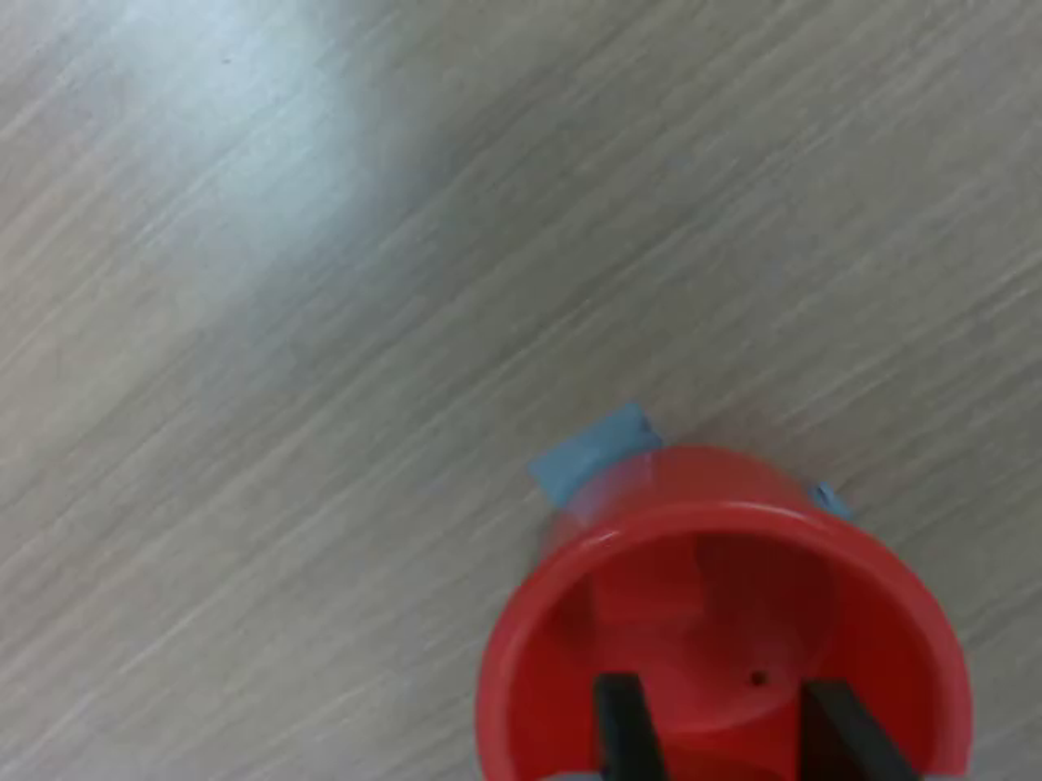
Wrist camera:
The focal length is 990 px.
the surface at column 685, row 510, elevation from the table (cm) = 7.0
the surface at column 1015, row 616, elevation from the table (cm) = 0.0
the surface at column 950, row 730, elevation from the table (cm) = 7.4
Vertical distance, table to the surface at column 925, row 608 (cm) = 7.4
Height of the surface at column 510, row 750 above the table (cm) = 7.1
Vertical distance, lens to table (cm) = 25.4
